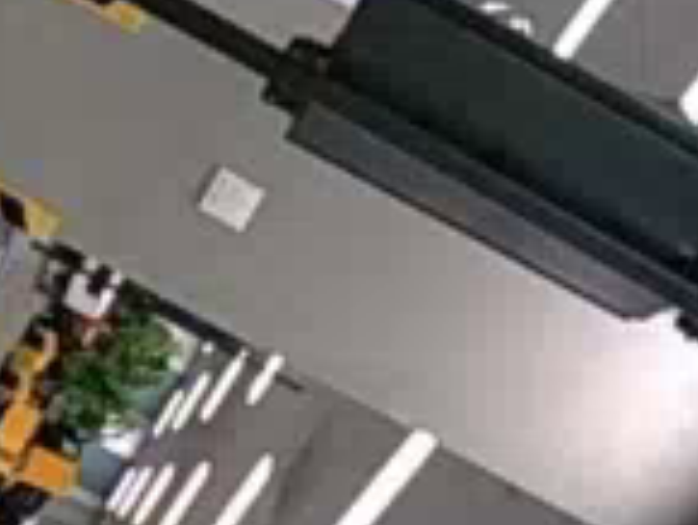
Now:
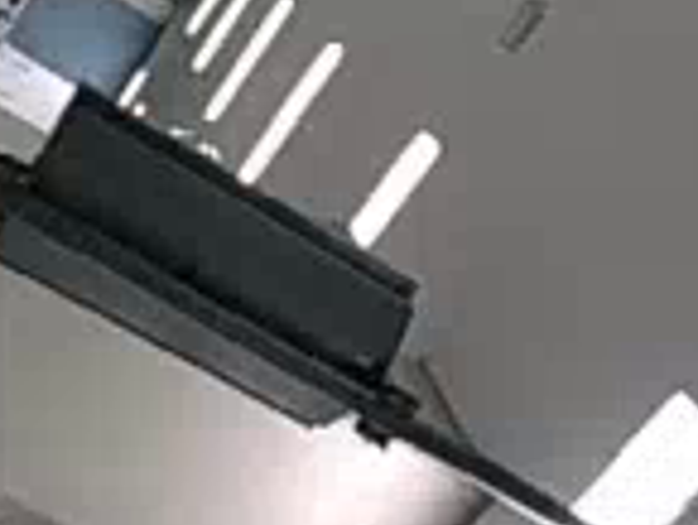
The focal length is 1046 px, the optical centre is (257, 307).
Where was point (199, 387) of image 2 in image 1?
[506, 274]
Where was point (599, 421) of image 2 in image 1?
out of view
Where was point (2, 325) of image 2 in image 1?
[308, 208]
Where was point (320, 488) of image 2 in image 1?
[637, 378]
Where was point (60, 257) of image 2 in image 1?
[360, 143]
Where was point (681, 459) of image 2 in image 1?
out of view
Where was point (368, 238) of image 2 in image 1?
out of view
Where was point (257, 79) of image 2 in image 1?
out of view
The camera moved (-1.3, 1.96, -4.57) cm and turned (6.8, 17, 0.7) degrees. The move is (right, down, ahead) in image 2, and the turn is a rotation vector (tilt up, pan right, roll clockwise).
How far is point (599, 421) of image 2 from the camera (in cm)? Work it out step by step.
Same point in image 1: out of view, so can't triangulate
Estimated depth: about 259.4 cm
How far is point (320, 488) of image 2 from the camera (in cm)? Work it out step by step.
Same point in image 1: (637, 378)
Lens distortion: small
Corrected for the turn = (637, 378) rotated by (-6.8, -17, -0.7) degrees = (315, 495)
Parallax in y = 495 - 488 = 7 px, too small to triangulate
Estimated depth: about 273.4 cm
